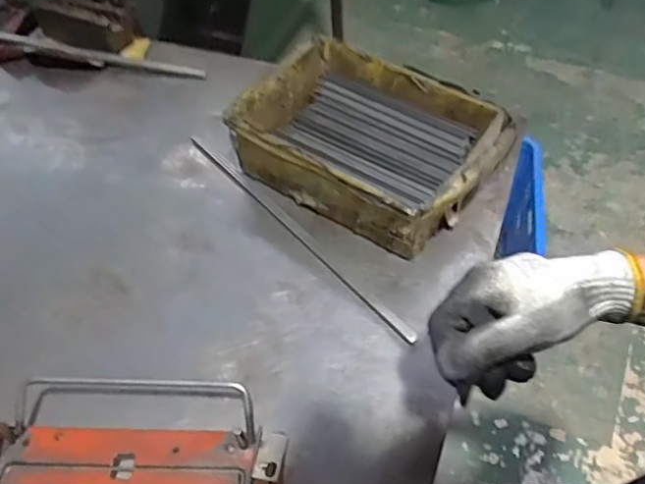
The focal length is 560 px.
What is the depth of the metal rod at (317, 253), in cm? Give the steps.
Edge pixels: (193, 136), (415, 343)
Actual size ~ 31.0 cm
Size in the image = sqrt((415 - 193)**2 + (343 - 136)**2) = 304 px
Depth = focal length * actual size / size in the image = 560 * 31.0 / 304 = 57.1 cm
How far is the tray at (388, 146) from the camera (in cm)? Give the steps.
Edge pixels: (249, 87), (469, 201)
Actual size ~ 26.1 cm
Size in the image = sqrt((469 - 249)**2 + (201 - 87)**2) = 248 px
Depth = focal length * actual size / size in the image = 560 * 26.1 / 248 = 58.9 cm
